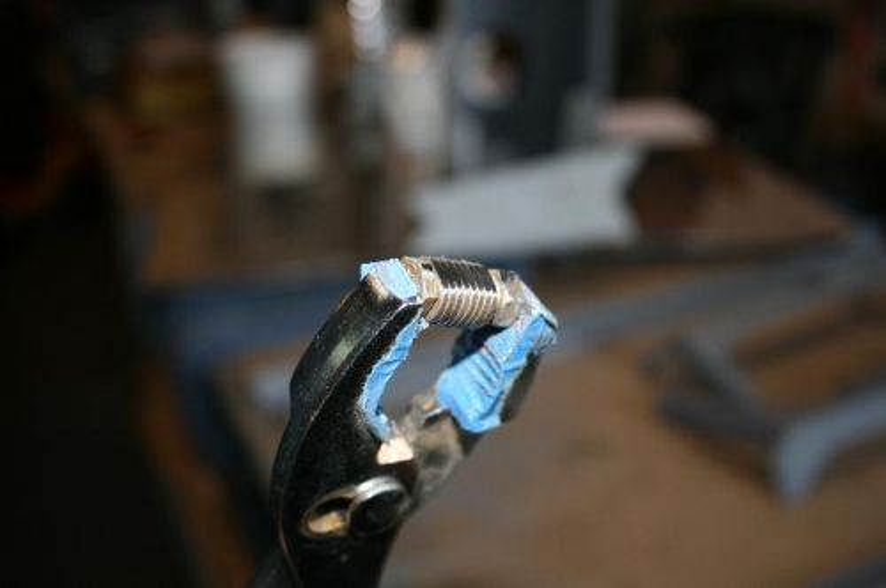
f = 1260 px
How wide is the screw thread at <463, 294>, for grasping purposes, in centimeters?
Approximately 1.0 centimetres

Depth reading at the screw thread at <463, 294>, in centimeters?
Approximately 16.9 centimetres

